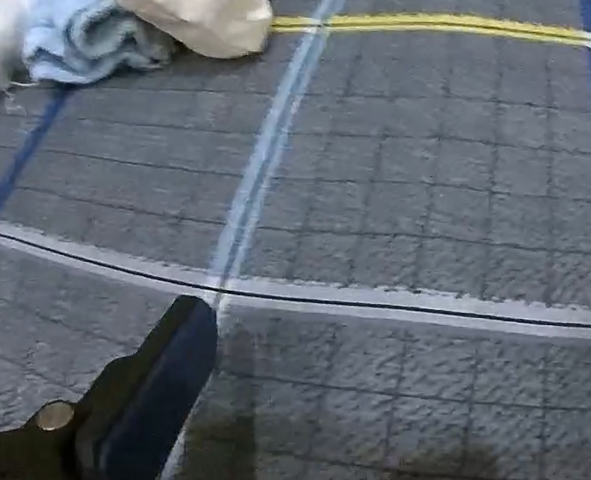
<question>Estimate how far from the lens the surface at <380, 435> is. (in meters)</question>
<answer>0.113 meters</answer>
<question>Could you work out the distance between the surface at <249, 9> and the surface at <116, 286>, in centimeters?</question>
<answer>10.6 centimeters</answer>
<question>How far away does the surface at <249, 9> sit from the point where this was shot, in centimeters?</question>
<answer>18.2 centimeters</answer>
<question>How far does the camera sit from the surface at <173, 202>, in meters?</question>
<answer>0.163 meters</answer>
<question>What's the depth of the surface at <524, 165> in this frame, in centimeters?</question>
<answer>14.0 centimeters</answer>
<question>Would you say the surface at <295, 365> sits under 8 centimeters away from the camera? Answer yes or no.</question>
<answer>No</answer>
